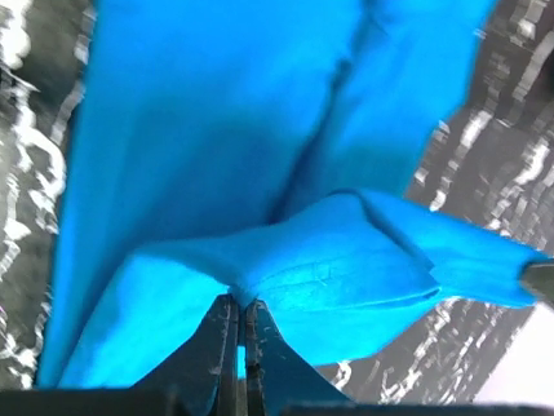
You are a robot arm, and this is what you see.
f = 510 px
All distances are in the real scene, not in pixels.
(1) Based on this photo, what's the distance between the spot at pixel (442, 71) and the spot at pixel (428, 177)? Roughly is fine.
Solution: Roughly 92mm
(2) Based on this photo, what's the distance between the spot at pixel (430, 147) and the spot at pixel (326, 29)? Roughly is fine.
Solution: Roughly 145mm
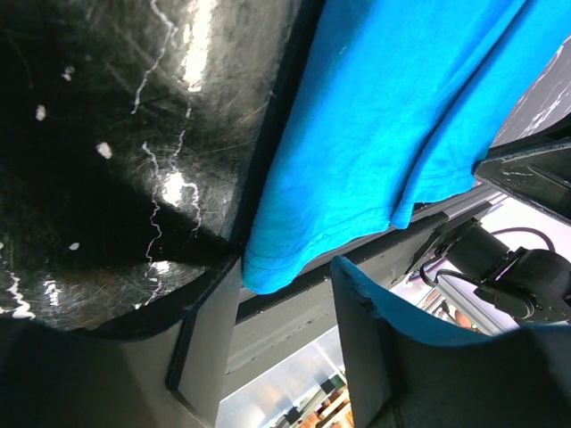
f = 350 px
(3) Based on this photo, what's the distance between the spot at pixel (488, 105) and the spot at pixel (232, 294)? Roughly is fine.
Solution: Roughly 191mm
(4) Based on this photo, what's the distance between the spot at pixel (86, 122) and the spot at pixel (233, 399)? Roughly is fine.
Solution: Roughly 303mm
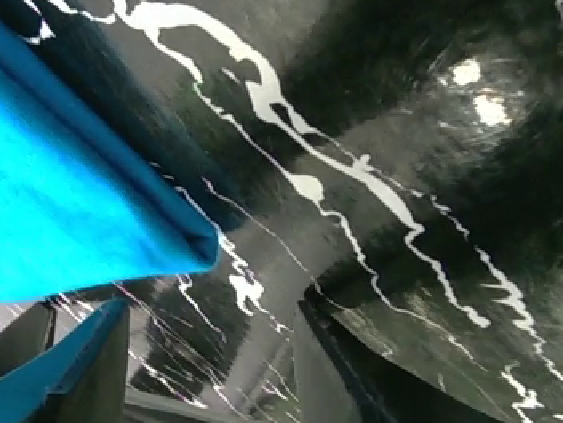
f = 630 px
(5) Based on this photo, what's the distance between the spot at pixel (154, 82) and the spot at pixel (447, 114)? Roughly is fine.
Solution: Roughly 55mm
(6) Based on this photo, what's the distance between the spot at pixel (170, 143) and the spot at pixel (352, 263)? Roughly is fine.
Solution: Roughly 44mm
